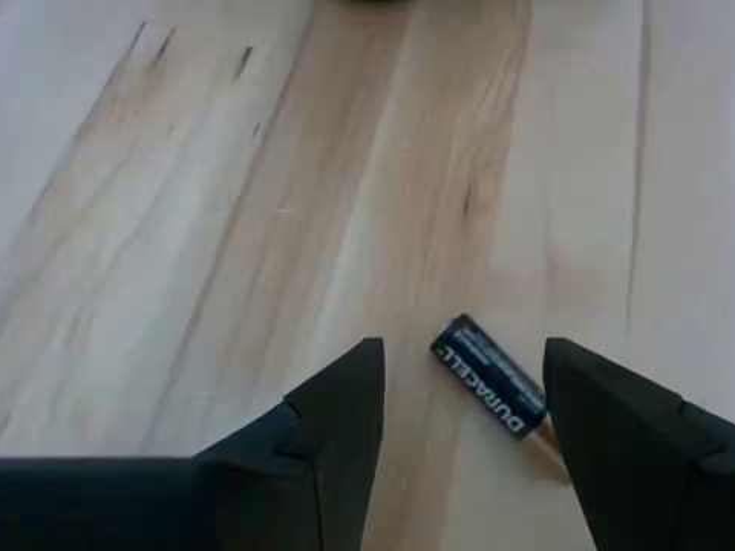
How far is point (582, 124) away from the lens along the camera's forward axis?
16.5 cm

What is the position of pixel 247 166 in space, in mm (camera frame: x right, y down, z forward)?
(-36, -33, 154)

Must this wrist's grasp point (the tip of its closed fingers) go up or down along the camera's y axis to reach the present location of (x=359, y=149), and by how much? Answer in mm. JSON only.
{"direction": "up", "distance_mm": 60}

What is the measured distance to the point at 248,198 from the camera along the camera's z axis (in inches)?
5.92

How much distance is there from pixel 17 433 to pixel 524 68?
18.5 cm

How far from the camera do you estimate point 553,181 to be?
15.6 cm

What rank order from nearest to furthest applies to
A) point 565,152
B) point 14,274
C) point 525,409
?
point 525,409, point 14,274, point 565,152

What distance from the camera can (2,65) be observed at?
165 millimetres

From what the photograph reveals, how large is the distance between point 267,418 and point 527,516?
82mm

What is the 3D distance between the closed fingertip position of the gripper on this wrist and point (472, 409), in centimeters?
2.7

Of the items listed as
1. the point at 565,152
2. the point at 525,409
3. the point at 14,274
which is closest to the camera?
the point at 525,409

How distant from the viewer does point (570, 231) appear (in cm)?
14.9

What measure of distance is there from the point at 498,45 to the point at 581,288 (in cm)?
9.5

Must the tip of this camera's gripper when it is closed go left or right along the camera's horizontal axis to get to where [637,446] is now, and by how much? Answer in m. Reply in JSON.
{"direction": "right", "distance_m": 0.017}

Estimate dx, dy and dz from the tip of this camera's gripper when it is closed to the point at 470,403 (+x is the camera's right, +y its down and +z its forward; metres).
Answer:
(0.006, 0.014, 0.021)

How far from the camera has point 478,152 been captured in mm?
159

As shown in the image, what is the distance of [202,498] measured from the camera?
0.039 metres

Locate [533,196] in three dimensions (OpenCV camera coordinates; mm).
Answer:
(53, -25, 153)

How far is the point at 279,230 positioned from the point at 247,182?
0.019m

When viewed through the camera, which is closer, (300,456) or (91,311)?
(300,456)

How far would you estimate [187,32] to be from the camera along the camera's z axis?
173 mm

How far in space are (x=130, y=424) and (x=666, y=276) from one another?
155 millimetres

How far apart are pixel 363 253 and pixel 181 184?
0.058 metres

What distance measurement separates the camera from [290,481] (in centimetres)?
5.7

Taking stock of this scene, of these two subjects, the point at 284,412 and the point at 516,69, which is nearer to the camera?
the point at 284,412

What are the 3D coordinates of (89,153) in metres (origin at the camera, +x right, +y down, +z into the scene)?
(-0.081, -0.036, 0.154)

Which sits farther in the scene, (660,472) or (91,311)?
(91,311)
